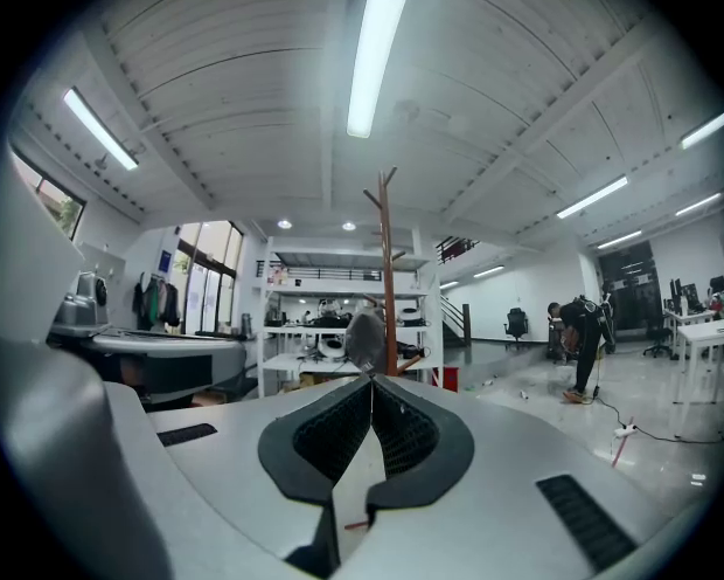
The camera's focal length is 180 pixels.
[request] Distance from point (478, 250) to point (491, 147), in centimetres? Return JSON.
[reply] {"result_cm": 333}
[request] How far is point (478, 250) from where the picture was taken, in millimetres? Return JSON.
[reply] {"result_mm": 4137}
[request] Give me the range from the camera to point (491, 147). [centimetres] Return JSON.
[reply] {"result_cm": 133}
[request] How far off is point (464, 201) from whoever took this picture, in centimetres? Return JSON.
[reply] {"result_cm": 214}
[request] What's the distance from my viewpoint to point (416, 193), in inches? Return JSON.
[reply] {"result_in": 91}
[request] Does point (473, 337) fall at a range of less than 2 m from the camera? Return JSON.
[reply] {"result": false}
